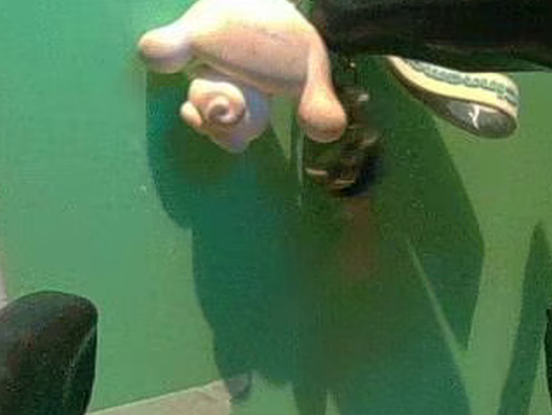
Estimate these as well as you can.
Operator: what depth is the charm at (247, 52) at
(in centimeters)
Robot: 16.4 cm
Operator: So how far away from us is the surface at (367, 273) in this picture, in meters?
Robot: 0.233 m
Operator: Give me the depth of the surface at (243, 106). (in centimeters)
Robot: 16.9 cm
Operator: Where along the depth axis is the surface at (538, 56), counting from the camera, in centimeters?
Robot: 14.4 cm
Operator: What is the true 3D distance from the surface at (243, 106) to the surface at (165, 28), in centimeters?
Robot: 2.6 cm
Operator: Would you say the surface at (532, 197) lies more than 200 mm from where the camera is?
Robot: Yes
